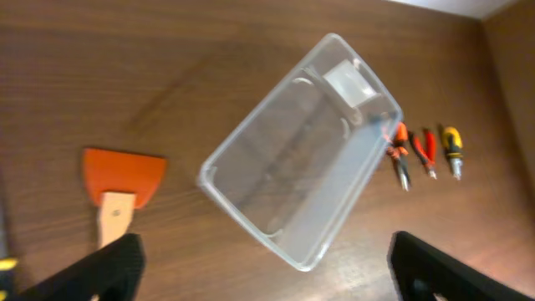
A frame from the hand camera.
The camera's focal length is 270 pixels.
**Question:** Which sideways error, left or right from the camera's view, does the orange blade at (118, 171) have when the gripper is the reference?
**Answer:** left

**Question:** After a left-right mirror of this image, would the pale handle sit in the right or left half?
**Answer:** right

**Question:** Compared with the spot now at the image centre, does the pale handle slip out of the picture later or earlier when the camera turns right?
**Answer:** earlier

